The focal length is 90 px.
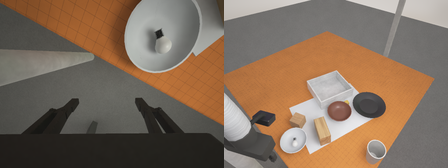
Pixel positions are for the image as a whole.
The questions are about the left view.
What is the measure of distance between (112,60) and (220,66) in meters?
0.207

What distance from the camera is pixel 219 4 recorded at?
0.428ft

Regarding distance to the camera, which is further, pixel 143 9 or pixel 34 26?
pixel 34 26

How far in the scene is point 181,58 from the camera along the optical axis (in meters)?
0.140

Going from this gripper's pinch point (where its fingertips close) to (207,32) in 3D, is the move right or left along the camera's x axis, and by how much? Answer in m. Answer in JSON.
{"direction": "right", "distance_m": 0.168}

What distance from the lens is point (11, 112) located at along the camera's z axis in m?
1.382

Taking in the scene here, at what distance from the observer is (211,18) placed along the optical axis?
0.139m

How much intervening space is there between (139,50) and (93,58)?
95.9 cm

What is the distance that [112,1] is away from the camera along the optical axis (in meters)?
0.138

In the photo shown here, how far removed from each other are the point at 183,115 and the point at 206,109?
4.688 ft

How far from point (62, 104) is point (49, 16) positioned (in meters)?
1.379

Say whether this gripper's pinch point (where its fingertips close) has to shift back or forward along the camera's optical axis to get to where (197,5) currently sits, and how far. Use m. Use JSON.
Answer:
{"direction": "back", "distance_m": 0.031}

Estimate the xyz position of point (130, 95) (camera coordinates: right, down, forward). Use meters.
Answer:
(0.260, 0.168, 1.209)

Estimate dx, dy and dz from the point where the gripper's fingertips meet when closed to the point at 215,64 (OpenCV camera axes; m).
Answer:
(0.204, -0.065, 0.019)

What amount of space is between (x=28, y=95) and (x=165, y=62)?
1.747 m

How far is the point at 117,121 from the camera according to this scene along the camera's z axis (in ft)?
4.475

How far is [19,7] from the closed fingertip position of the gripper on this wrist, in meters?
0.215

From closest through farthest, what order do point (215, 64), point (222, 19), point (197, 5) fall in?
point (197, 5) < point (222, 19) < point (215, 64)

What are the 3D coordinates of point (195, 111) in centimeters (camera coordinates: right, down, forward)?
(121.1, 39.5, 125.1)

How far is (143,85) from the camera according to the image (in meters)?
1.153

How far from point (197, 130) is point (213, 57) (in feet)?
6.049

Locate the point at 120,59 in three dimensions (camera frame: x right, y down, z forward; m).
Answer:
(0.016, -0.047, 0.168)

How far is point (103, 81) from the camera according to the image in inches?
45.34

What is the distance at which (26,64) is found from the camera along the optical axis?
0.251 metres

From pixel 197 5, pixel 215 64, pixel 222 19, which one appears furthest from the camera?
pixel 215 64
